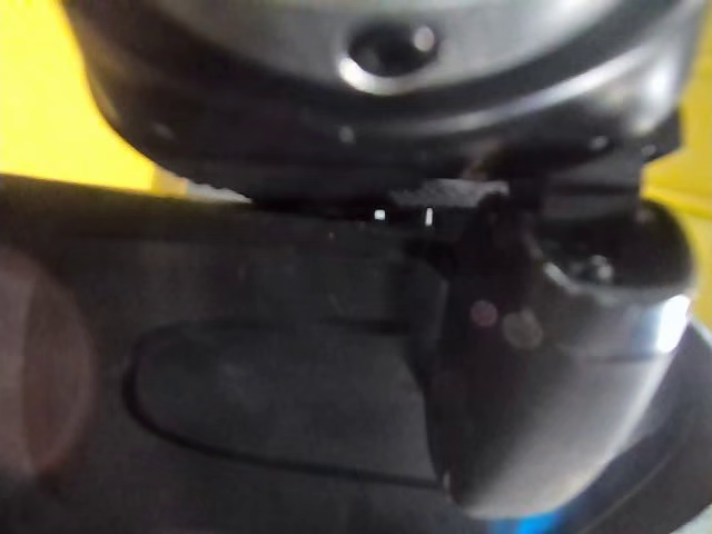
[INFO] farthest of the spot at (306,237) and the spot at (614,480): the spot at (614,480)
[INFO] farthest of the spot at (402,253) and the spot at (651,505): the spot at (651,505)
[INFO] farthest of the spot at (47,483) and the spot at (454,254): the spot at (47,483)
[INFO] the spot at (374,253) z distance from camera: 80 mm
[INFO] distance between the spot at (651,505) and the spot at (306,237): 174 mm
